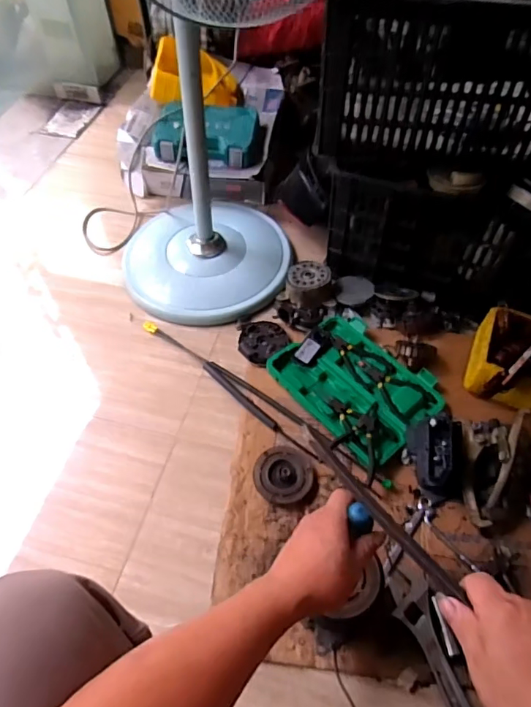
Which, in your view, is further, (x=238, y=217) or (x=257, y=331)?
(x=238, y=217)

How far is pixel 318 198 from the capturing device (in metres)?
1.199

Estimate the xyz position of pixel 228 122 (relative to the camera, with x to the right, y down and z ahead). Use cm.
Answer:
(-9.6, -59.9, 128.4)

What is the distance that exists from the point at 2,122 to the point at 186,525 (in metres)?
1.558

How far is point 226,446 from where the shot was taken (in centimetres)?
92.5

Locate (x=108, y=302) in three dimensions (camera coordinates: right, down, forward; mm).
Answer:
(-365, -118, 1153)

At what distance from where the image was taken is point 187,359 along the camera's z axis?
1.059 metres

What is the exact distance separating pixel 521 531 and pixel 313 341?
1.667 feet

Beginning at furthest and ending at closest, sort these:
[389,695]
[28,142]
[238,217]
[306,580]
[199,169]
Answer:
[28,142] → [238,217] → [199,169] → [389,695] → [306,580]

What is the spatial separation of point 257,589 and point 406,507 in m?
0.516

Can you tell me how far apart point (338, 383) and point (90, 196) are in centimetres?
107.2

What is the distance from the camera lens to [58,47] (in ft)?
5.926

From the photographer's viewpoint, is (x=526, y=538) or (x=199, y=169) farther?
(x=199, y=169)

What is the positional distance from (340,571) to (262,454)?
0.454m

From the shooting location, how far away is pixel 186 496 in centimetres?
87.9

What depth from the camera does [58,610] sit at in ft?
1.183

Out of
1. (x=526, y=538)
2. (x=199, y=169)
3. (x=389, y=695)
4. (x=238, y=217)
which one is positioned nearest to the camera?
(x=389, y=695)

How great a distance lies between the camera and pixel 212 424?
0.956 meters

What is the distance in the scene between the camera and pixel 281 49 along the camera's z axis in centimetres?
146.5

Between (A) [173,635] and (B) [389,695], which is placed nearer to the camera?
(A) [173,635]

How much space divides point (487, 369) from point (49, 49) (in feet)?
6.268

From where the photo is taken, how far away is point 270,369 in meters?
0.996

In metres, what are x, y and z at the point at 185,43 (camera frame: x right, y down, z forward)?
(-0.130, -0.505, 0.807)
